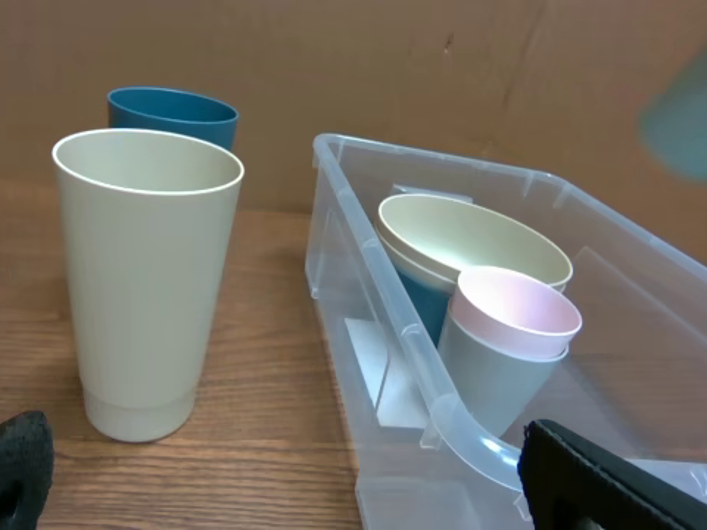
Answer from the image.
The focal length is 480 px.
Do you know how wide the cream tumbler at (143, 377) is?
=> Around 7.4 cm
